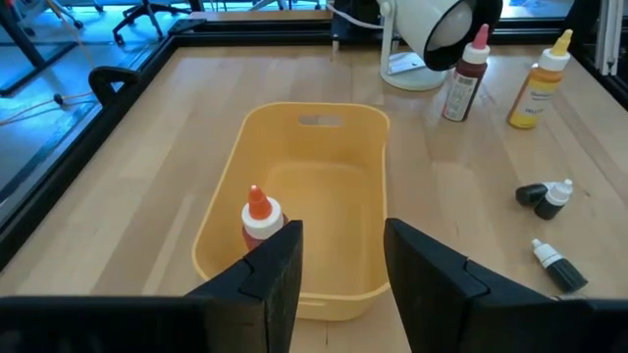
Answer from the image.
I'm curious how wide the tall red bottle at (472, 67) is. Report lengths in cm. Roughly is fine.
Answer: 3 cm.
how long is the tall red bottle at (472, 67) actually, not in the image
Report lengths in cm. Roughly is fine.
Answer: 12 cm.
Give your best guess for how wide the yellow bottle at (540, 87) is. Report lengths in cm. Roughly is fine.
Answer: 3 cm.
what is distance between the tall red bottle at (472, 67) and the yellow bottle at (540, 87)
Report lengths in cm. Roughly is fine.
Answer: 8 cm.
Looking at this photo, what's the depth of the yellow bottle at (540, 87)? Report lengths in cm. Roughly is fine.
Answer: 38 cm.
